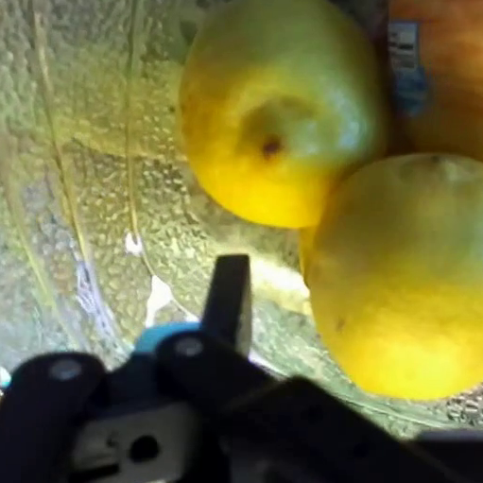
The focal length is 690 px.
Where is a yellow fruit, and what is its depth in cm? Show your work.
Position in the image: (281, 96)
Opposite edges: (200, 184), (356, 23)
Span in pixels = √((356 - 200)² + (184 - 23)²) = 224 px
Actual span ≈ 6.1 cm
Distance = focal length · actual span / span in pixels = 690 · 6.1 / 224 = 18.8 cm
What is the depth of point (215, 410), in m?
0.098
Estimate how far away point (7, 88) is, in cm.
17.7
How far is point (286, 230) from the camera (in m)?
0.273
